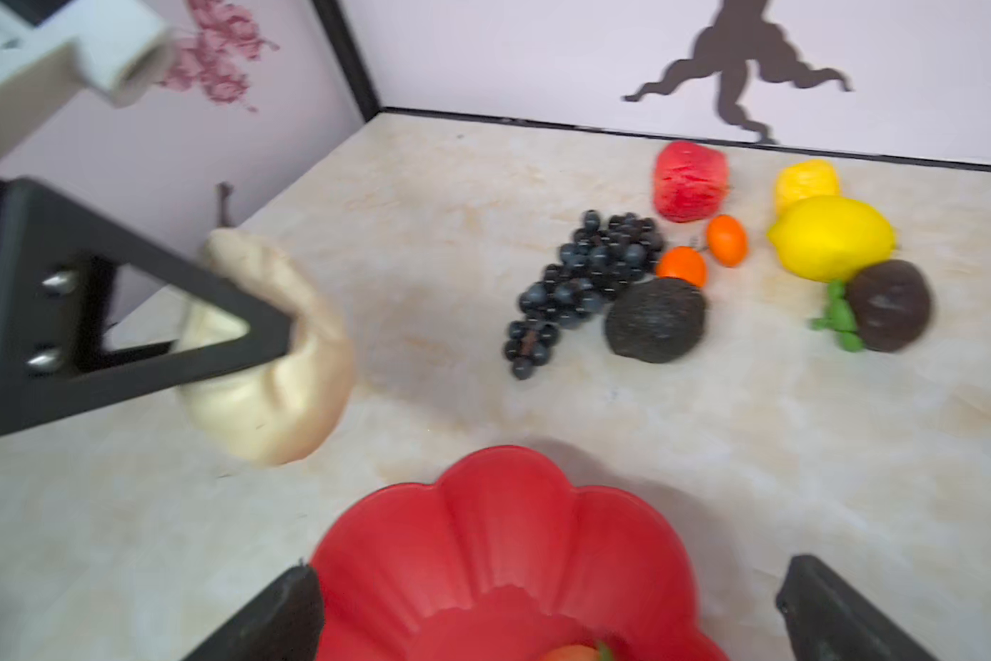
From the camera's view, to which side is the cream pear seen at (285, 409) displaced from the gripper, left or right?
Left.
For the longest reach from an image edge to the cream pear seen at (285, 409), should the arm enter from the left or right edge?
Right.
